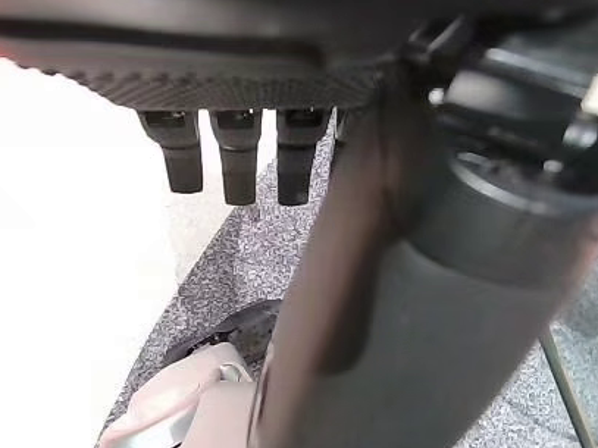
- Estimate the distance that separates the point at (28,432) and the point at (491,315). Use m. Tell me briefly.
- Around 0.674 meters.
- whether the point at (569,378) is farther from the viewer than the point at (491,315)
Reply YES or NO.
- YES
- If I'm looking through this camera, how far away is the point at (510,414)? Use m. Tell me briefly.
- Roughly 0.649 meters from the viewpoint.
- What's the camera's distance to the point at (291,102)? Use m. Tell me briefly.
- 0.078 meters.
